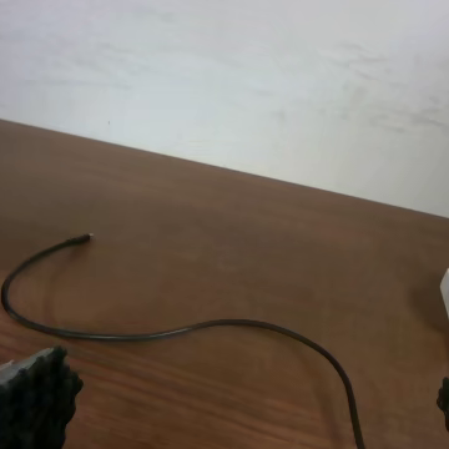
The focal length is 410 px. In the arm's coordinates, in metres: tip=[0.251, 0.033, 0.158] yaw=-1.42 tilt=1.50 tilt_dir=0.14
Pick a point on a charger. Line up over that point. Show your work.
Charger: at (221, 323)
Going straight down, the gripper lands: below the picture
Gap right in the picture ≈ -0.015 m
Gap up in the picture ≈ 0.193 m
Picture right, in the arm's axes = (cos(yaw), sin(yaw)) = (cos(-1.42), sin(-1.42)) = (0.150, -0.989)
Picture up, in the arm's axes = (-sin(yaw), cos(yaw)) = (0.989, 0.150)
Move = gap right × picture right + gap up × picture up = -0.015 × (0.150, -0.989) + 0.193 × (0.989, 0.150) = (0.189, 0.044) m
Target = tip + move = (0.251, 0.033) + (0.189, 0.044) = (0.440, 0.077) m
Distance to move = √(0.189² + 0.044²) = 0.194 m
Lined up before moving (within 0.02 m)? 0.194 ≥ 0.02, so no
